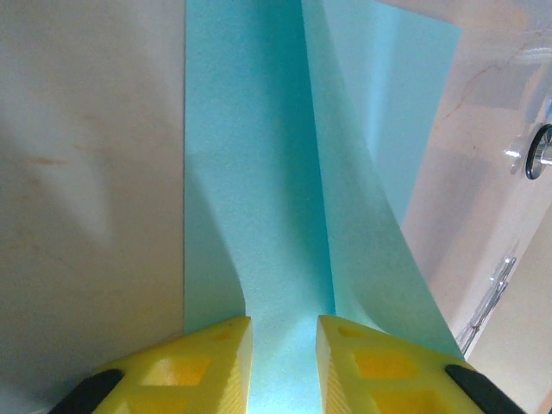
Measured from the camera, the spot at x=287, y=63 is 7 centimeters away.
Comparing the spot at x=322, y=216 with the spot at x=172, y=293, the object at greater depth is the spot at x=322, y=216.
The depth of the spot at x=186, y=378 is 7 centimeters.
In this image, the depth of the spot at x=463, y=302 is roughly 33 centimeters.
